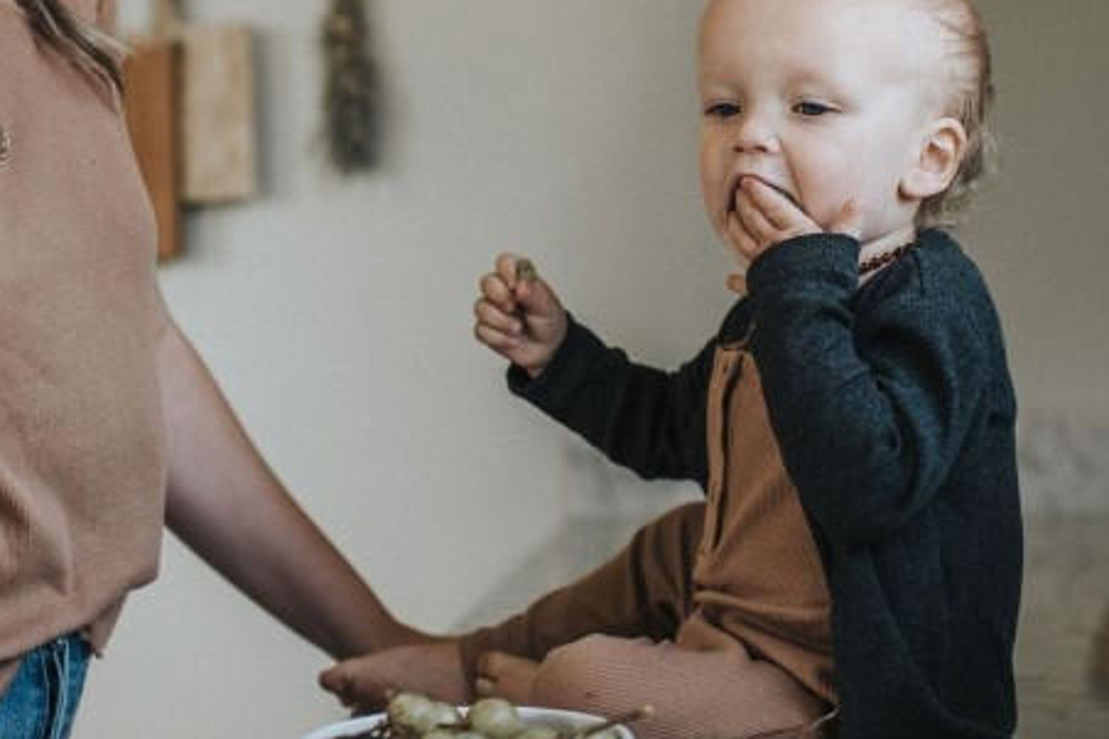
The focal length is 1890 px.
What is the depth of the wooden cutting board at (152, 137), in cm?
235.0
